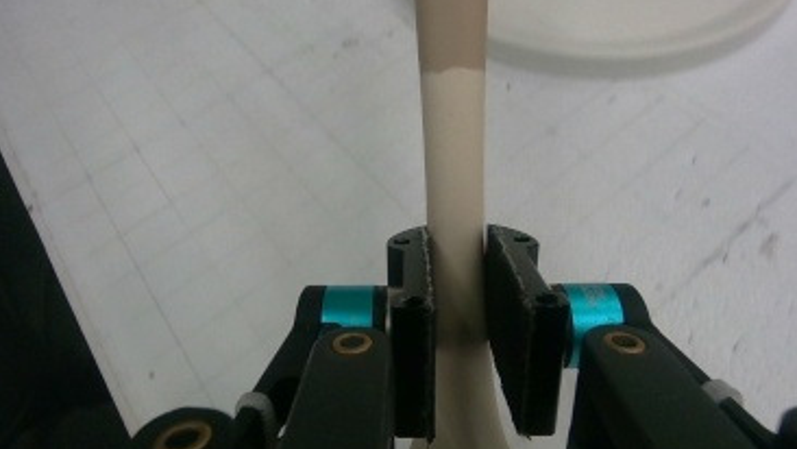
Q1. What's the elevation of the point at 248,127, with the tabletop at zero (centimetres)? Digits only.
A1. 0.0

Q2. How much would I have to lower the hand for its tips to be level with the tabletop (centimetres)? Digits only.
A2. 5.3

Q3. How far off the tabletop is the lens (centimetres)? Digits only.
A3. 15.6

